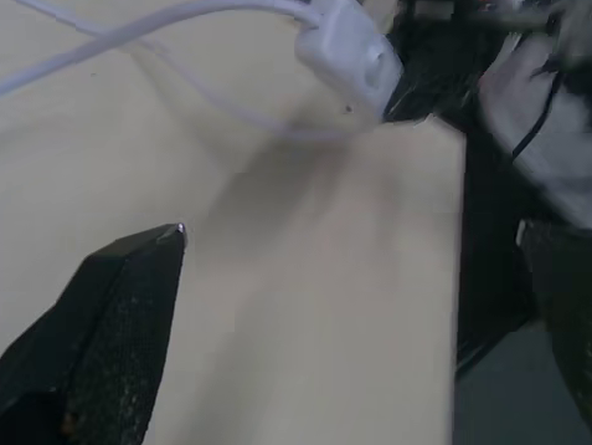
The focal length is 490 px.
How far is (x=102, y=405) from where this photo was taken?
0.216ft

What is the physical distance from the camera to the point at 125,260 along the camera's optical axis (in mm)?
75

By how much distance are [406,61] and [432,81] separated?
2.1 centimetres

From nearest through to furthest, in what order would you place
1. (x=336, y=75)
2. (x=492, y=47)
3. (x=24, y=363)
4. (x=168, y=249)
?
1. (x=24, y=363)
2. (x=168, y=249)
3. (x=336, y=75)
4. (x=492, y=47)

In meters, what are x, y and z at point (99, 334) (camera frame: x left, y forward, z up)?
(0.025, 0.065, -0.015)

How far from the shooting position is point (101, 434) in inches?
2.59

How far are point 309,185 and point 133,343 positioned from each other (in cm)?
25.8

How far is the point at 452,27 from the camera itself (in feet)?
0.712

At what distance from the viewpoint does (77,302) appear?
6.8cm

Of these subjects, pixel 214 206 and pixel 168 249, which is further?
pixel 214 206

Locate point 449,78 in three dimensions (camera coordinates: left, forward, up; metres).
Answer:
(-0.068, 0.210, 0.063)

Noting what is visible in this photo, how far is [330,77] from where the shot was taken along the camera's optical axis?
0.506 ft

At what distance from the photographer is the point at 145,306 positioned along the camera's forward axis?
3.17 inches

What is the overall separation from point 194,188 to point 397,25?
5.31 inches

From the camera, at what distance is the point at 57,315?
6.7cm

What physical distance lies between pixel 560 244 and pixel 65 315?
0.265 ft

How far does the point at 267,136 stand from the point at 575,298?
272 millimetres

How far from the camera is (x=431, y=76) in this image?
0.196 meters

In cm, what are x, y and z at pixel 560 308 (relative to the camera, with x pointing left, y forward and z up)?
(-4.7, 8.5, -1.5)

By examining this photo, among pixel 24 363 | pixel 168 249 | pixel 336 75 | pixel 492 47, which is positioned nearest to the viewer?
pixel 24 363

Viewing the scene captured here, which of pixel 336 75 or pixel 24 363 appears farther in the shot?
pixel 336 75
